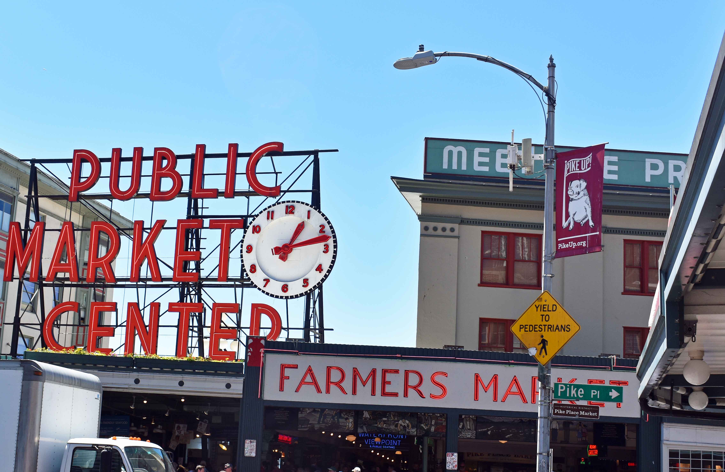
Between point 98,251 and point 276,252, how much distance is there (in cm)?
724

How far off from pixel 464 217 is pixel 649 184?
261 inches

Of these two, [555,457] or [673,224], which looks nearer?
[673,224]

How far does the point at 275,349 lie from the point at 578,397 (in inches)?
496

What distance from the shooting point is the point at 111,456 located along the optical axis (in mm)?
13062

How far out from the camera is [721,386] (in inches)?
481

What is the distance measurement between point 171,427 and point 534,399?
42.5ft

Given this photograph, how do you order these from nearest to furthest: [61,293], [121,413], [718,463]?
1. [718,463]
2. [121,413]
3. [61,293]

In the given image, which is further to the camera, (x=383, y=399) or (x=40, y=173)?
(x=40, y=173)

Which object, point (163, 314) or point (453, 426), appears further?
point (163, 314)

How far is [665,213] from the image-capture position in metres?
28.9

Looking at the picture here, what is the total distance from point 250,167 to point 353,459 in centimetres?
1202

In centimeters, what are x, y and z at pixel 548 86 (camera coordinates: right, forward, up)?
(336, 1477, 270)

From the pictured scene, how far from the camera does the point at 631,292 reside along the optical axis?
28.4m

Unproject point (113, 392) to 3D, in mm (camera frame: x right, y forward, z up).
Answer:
(-8223, 27109, -5163)

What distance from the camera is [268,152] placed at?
106ft

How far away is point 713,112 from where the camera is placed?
18.9 feet

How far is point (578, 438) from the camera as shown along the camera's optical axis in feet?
82.8

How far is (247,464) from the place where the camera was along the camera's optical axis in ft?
78.6

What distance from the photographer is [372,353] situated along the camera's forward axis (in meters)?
24.8

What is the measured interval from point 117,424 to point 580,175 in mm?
19403

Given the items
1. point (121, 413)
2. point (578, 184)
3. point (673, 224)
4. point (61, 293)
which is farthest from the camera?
point (61, 293)

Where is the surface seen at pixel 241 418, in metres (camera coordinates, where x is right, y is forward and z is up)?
(-3.61, 24.47, -5.44)
